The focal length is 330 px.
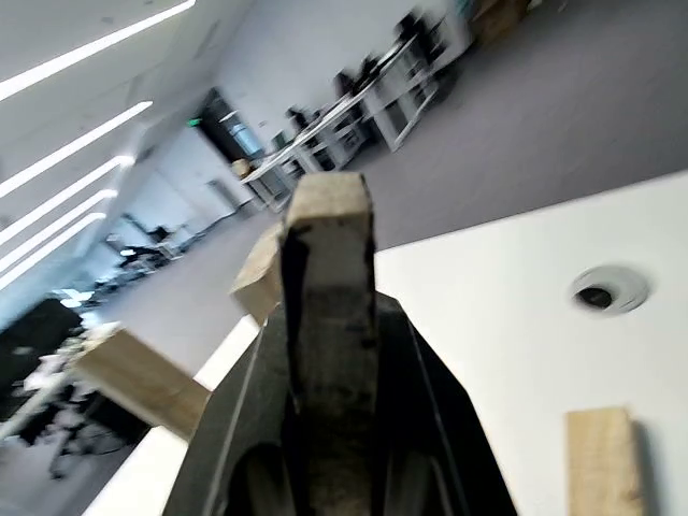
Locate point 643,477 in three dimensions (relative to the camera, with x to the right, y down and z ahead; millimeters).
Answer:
(176, 117, 186)

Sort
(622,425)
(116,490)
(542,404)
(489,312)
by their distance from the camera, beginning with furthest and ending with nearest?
(116,490)
(489,312)
(542,404)
(622,425)

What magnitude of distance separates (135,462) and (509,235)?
2.336 ft

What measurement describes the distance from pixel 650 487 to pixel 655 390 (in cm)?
6.3

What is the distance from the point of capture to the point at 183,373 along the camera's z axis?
24.0cm

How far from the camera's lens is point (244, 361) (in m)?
0.071

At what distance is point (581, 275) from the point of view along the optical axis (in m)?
0.305

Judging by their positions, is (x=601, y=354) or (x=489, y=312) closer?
(x=601, y=354)

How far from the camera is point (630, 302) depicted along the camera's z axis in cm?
26.1

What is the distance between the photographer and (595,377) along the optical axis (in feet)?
0.787

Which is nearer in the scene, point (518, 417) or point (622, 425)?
point (622, 425)

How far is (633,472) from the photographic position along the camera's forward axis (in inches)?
7.01

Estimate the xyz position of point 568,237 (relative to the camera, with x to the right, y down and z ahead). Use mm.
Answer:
(239, -43, 346)

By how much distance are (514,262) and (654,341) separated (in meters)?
0.152

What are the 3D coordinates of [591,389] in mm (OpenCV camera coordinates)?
(181, 81, 236)

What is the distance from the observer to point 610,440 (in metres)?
0.191

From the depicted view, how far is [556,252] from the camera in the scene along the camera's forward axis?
34.2 cm

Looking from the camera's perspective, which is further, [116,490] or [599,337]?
[116,490]

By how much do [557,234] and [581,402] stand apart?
19.4 centimetres

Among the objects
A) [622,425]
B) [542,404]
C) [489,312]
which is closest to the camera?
[622,425]

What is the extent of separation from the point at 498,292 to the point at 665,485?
0.664 feet

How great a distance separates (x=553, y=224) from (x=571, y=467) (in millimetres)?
268

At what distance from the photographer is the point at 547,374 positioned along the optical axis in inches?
10.32
